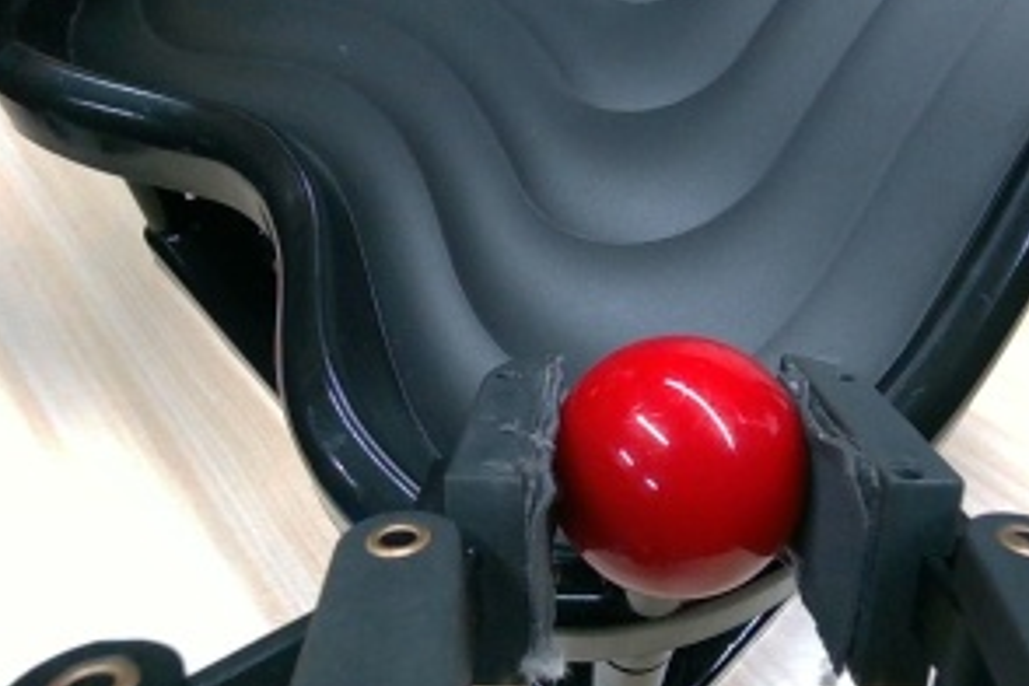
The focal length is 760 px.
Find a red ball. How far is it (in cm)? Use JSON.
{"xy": [680, 453], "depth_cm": 8.6}
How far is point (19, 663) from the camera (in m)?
0.207
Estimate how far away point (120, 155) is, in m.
0.179
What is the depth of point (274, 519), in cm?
23.6
